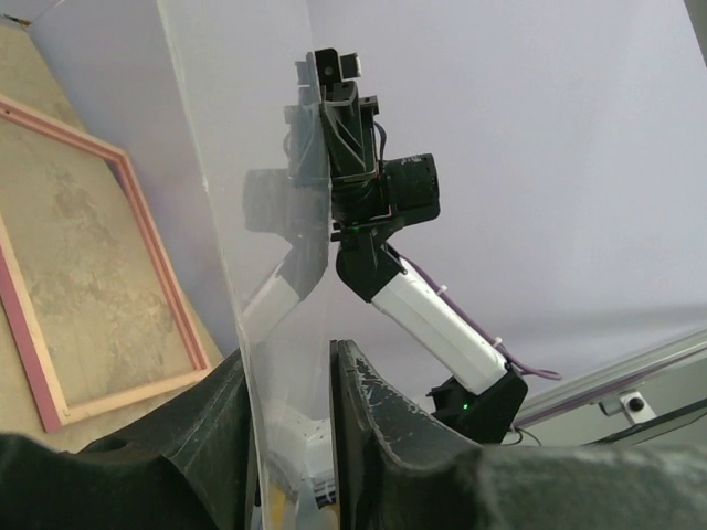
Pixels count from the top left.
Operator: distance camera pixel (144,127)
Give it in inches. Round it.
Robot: 32in.
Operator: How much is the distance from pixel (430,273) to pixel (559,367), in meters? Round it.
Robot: 0.30m.
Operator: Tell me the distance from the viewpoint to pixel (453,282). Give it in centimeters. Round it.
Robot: 87cm.
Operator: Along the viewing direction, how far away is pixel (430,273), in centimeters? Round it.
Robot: 86cm.
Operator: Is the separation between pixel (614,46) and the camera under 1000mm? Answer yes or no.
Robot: Yes.
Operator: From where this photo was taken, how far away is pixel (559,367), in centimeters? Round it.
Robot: 90cm.
